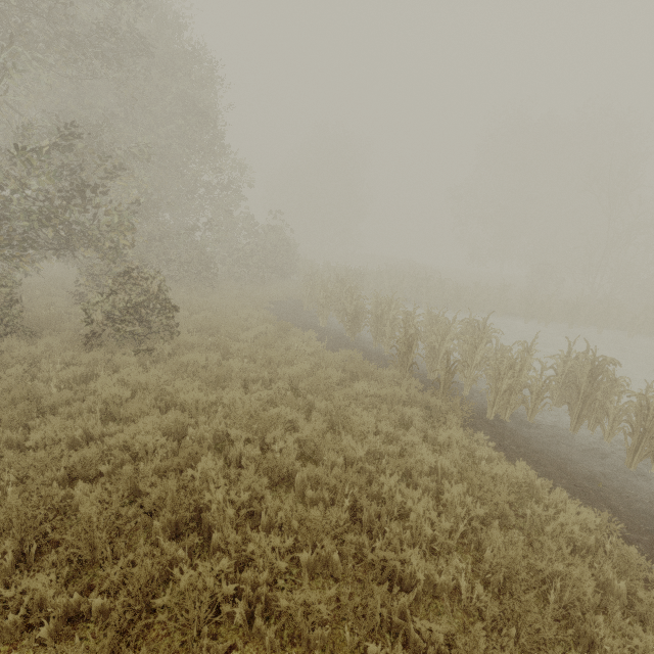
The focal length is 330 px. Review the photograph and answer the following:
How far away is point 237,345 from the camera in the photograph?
30.0 feet

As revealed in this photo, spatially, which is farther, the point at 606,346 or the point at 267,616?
the point at 606,346

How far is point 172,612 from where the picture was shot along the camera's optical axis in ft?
10.8

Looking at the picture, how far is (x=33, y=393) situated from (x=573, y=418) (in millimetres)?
11481

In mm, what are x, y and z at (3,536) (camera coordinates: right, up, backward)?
(-3545, -2302, -3584)

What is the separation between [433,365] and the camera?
942 cm

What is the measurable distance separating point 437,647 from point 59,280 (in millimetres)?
18525

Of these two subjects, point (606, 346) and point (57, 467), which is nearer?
point (57, 467)

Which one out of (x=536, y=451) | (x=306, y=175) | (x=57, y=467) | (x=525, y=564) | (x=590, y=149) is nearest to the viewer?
(x=525, y=564)

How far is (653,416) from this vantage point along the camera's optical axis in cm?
604

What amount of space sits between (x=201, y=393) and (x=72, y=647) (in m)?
3.61

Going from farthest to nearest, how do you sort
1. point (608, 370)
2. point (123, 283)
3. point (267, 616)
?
point (123, 283)
point (608, 370)
point (267, 616)

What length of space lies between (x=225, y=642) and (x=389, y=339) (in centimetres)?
903

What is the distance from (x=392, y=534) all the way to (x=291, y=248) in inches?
797

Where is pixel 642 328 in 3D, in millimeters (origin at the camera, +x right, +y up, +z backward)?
(16118, -78, -16719)

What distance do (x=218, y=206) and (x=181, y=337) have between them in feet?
35.5

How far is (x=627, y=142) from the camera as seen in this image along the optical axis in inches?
1266

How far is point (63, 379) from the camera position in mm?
6953

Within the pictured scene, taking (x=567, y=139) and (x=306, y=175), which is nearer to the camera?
(x=567, y=139)

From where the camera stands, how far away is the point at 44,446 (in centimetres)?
527

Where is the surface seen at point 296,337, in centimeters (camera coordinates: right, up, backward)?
(-99, -35, -1075)

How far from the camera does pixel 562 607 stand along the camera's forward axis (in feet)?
12.1
